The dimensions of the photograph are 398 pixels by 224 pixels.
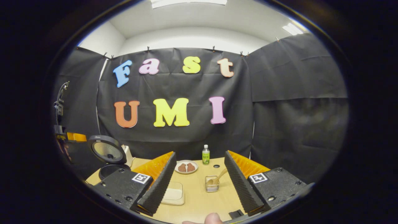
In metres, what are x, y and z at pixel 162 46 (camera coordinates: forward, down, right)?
(0.924, -0.978, -0.477)

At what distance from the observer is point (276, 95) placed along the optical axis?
73.9 centimetres

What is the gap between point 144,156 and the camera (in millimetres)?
845

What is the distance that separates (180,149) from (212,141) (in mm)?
332

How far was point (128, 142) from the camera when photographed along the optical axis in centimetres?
80.2

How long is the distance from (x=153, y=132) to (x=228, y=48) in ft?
5.227

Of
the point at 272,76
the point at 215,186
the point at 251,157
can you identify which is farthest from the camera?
the point at 251,157

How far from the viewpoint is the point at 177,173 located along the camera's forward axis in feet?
2.052

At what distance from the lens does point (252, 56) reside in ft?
3.262

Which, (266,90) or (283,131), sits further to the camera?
(266,90)

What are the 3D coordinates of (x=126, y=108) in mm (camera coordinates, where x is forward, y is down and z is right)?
(819, -61, -739)

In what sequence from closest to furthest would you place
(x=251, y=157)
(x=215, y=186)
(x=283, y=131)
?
(x=215, y=186) → (x=283, y=131) → (x=251, y=157)

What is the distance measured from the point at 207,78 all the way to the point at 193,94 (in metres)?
0.275

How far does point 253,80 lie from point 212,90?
576mm

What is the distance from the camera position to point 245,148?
1041mm

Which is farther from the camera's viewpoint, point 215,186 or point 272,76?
point 272,76

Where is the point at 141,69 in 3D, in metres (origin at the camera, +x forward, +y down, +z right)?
(0.863, -0.552, -0.634)

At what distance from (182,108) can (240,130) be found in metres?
0.699

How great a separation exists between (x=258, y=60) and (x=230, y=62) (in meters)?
0.372

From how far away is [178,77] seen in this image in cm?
96.7

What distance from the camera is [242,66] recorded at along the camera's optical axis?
1.095m

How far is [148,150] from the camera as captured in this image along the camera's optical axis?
2.826 ft

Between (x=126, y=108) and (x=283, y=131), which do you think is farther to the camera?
(x=126, y=108)
